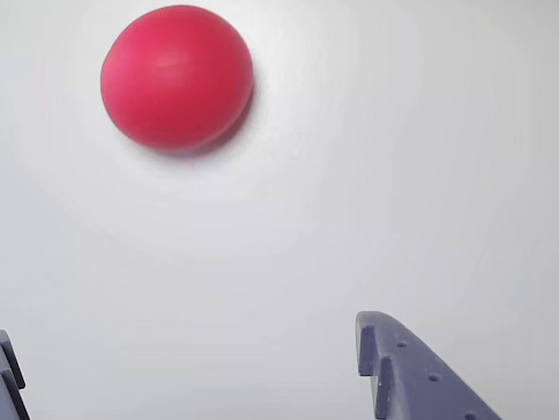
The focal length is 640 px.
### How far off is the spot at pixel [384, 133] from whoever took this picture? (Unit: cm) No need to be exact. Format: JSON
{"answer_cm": 27}

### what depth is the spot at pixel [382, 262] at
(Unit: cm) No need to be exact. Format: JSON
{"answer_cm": 27}

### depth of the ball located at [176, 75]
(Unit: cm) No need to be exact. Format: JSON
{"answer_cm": 21}

